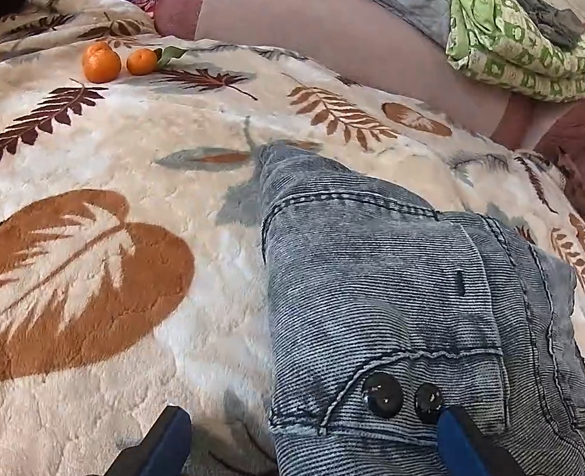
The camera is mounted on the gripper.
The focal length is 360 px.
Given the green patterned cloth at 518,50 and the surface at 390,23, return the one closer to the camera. green patterned cloth at 518,50
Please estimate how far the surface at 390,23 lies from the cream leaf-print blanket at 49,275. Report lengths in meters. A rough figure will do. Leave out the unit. 0.66
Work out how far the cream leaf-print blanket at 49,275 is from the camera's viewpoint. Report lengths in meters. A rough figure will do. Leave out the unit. 0.14
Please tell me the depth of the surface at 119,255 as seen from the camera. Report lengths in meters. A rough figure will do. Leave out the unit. 0.16
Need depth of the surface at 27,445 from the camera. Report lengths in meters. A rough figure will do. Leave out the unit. 0.08
